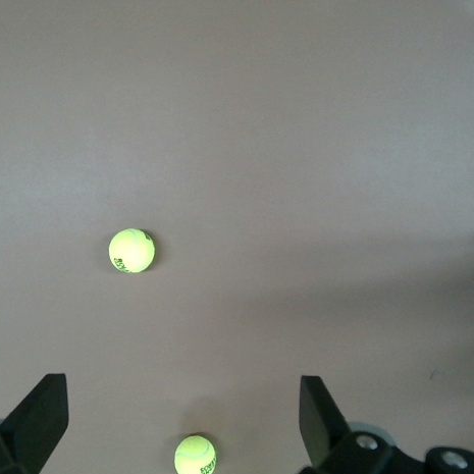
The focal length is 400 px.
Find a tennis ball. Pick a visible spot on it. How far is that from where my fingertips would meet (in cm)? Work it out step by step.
Where the fingertips would meet: at (183, 398), depth ≈ 16.4 cm
Tennis ball: at (195, 453), depth ≈ 62.7 cm
Ahead = object depth − fingertip depth = 62.7 − 16.4 = 46.3 cm
Right of the fingertips ≈ -1.0 cm
Down from the fingertips ≈ 26.3 cm
Total distance = √(ahead² + right² + down²) = √(46.3² + (-1.0)² + 26.3²) = 53.3 cm
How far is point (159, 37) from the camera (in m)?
0.61
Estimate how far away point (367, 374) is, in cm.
66.9
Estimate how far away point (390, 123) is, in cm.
62.7
